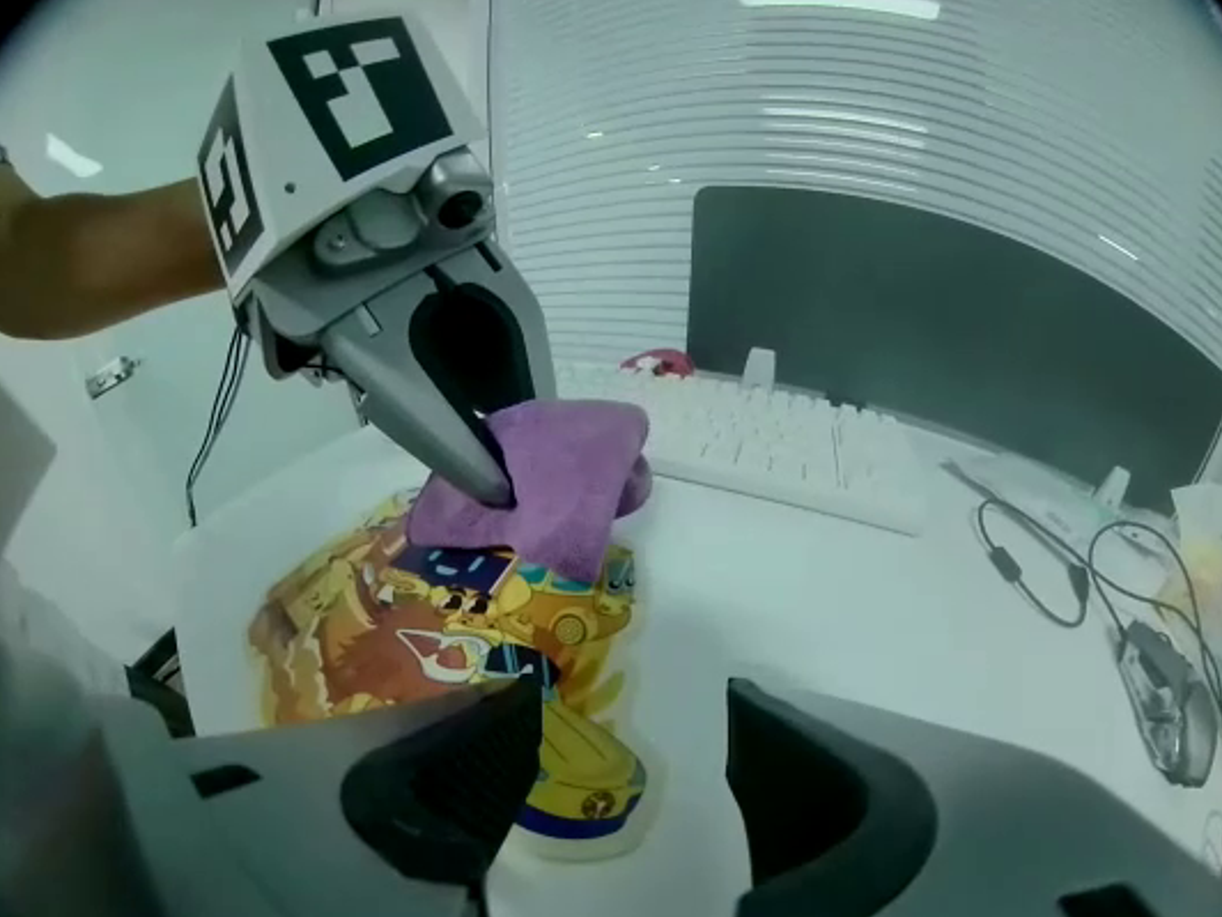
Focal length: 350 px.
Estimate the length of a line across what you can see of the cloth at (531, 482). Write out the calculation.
Actual size: about 6.3 cm
Endpoints: (516, 552), (550, 400)
Size in pixels = sqrt((550 - 516)^2 + (552 - 400)^2) = 156 px
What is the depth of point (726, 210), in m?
0.330
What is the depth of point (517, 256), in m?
0.519
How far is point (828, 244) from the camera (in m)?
0.301
